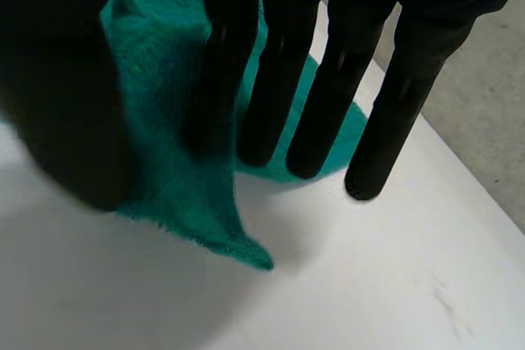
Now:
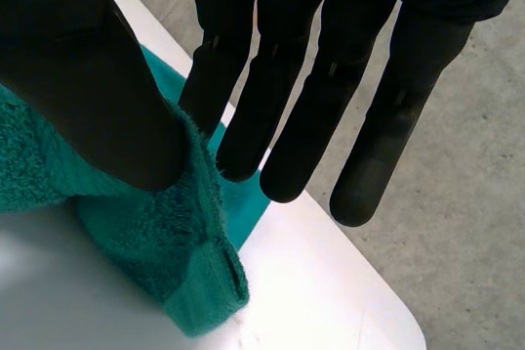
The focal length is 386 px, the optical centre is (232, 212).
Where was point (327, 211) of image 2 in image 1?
[499, 202]
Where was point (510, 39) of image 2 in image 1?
out of view
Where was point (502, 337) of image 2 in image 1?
out of view
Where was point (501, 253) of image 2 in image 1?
out of view
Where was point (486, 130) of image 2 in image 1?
out of view
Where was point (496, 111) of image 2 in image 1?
out of view
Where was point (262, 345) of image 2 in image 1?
[474, 338]
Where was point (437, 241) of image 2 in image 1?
out of view
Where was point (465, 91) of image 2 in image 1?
out of view
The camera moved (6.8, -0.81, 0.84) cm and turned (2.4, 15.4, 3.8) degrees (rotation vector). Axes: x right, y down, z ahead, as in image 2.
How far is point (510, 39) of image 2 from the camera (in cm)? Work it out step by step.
Same point in image 1: out of view, so can't triangulate
Estimated depth ≈ 47.7 cm
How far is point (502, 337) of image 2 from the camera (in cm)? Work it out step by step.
Same point in image 1: out of view, so can't triangulate
Estimated depth ≈ 54.9 cm
